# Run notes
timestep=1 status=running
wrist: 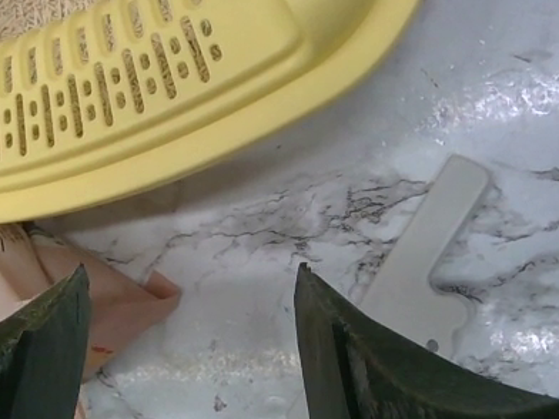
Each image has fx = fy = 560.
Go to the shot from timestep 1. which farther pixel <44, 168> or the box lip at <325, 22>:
pixel <44, 168>
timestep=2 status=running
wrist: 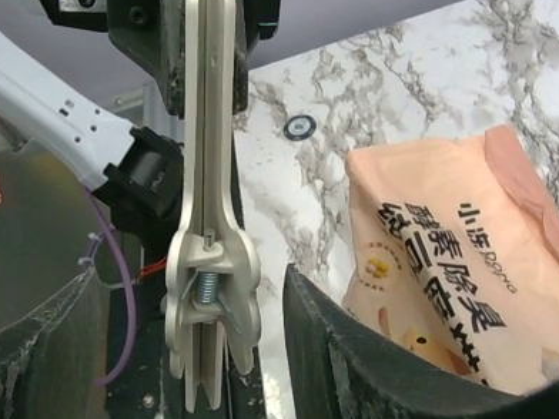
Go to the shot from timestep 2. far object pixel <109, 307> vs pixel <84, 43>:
pixel <84, 43>
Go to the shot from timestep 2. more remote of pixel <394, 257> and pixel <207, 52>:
pixel <394, 257>
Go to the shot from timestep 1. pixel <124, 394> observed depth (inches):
12.0
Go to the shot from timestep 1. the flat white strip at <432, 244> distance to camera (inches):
10.3
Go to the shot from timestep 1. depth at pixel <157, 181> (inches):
8.1
